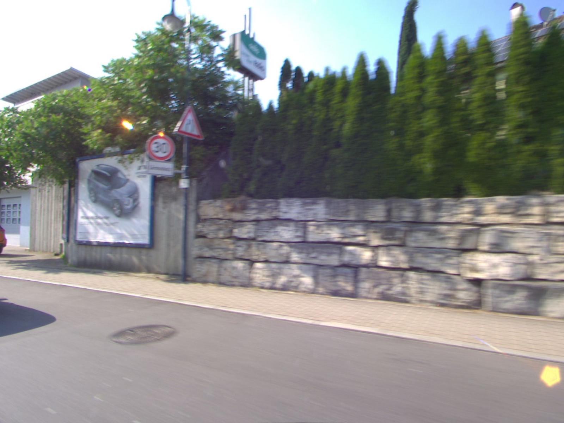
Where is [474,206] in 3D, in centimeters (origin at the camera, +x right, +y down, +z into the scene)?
(343, -9, 600)

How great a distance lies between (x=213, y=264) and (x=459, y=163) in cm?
574

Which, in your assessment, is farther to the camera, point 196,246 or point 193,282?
point 196,246

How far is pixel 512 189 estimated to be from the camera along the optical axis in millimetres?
5885

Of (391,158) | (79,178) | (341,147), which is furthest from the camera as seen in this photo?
(79,178)

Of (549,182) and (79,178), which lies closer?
(549,182)

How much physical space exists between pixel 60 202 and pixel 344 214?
1737cm

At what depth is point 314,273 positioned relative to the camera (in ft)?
23.2

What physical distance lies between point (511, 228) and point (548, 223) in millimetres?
546

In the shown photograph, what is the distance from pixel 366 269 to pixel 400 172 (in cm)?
201

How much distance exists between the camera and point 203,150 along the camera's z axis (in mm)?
9724

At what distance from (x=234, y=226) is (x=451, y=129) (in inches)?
204

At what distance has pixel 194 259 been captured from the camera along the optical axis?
30.0ft

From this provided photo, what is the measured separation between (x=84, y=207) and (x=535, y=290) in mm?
12271

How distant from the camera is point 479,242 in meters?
5.80

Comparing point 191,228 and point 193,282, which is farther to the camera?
point 191,228

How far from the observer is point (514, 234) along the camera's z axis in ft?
18.2

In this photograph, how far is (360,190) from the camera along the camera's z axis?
725 cm

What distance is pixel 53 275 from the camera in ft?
32.5

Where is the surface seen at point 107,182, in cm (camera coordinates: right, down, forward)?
(-543, -88, 1109)

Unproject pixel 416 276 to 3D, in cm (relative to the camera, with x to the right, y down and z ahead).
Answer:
(239, 112, 602)

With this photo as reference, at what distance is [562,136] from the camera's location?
5.63 m

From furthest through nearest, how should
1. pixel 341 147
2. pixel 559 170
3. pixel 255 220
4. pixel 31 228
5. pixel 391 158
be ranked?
pixel 31 228 > pixel 255 220 > pixel 341 147 > pixel 391 158 > pixel 559 170
